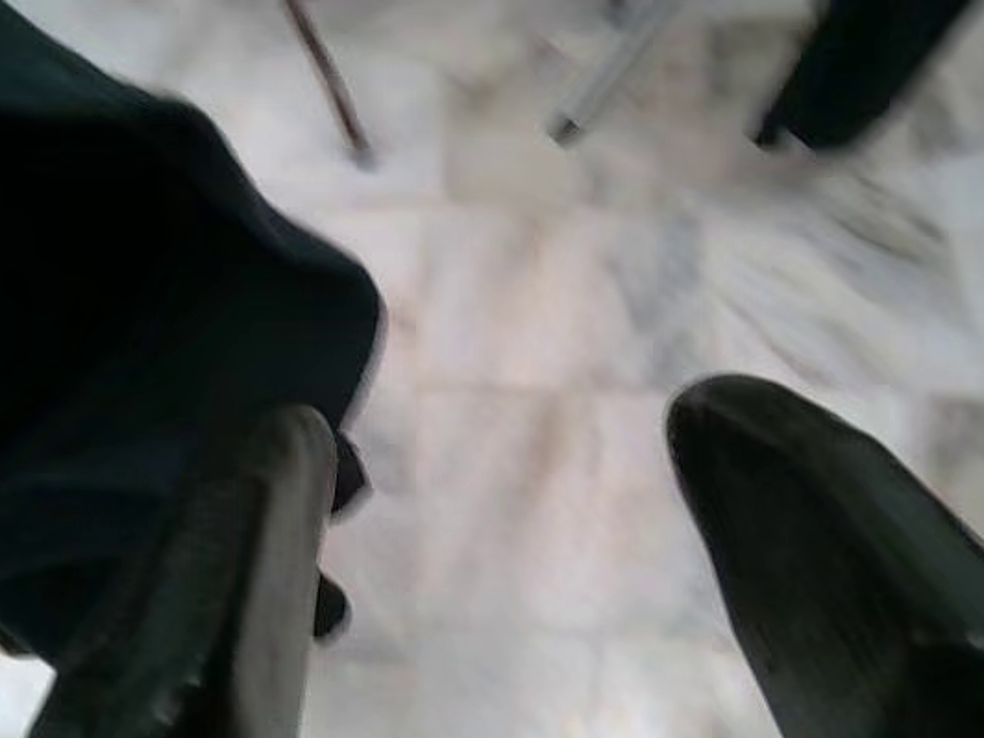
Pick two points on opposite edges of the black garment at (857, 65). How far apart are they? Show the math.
True size ≈ 11.6 cm
Edge pixels: (815, 32), (898, 97)
Apparent size = √((898 − 815)² + (97 − 32)²) = 105 px
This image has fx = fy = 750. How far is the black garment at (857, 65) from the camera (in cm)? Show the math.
Depth = focal length × true size / apparent size = 750 × 11.6 / 105 = 82.9 cm
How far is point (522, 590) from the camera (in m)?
0.821
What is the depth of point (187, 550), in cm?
6.4
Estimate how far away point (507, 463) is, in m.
0.877
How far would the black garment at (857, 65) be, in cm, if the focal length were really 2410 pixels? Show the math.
Depth = focal length × true size / apparent size = 2410 × 11.6 / 105 = 266.2 cm
